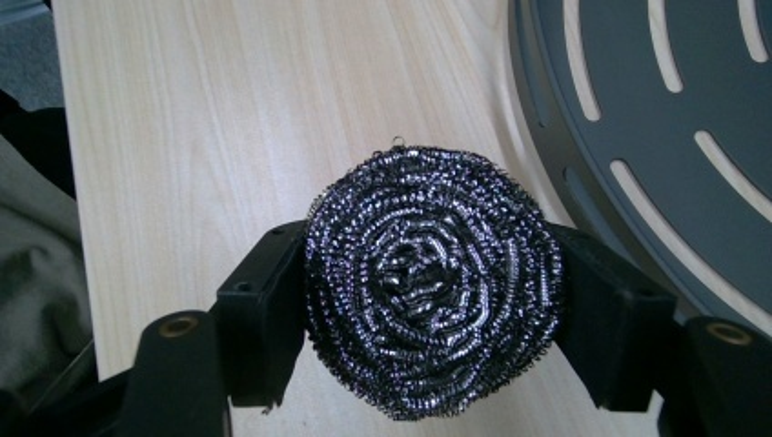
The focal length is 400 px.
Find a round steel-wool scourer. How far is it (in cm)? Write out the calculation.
Position in the image: (436, 266)
Edges: (320, 355), (533, 201)
Apparent span = √((533 − 320)² + (355 − 201)²) = 263 px
Actual span ≈ 4.9 cm
Distance = focal length × actual span ÷ apparent span = 400 × 4.9 ÷ 263 = 7.5 cm
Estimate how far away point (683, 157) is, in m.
0.179
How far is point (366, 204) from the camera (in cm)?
7.4
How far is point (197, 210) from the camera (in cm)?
20.2
